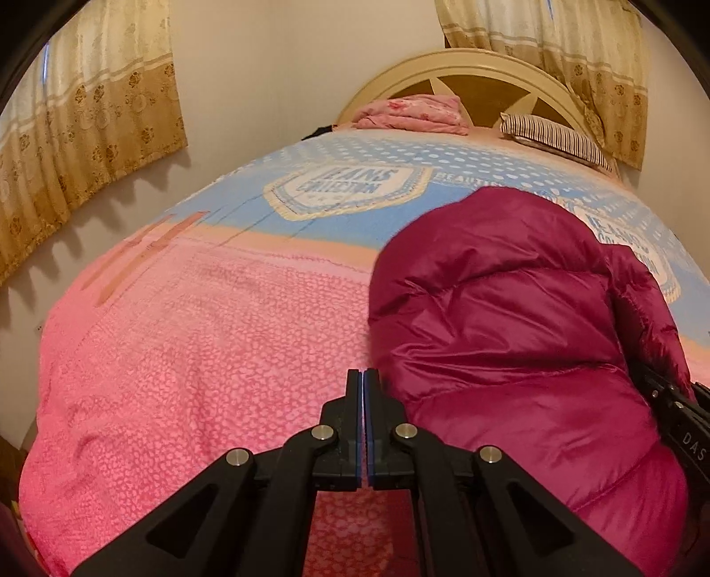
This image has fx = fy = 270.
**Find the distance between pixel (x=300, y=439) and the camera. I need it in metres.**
Roughly 0.070 m from the viewpoint.

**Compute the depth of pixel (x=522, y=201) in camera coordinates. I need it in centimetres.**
It's about 14.2 cm away.

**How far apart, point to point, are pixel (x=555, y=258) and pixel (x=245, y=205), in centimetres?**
Around 49.0 cm.

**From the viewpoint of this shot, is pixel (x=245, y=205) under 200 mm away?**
No.

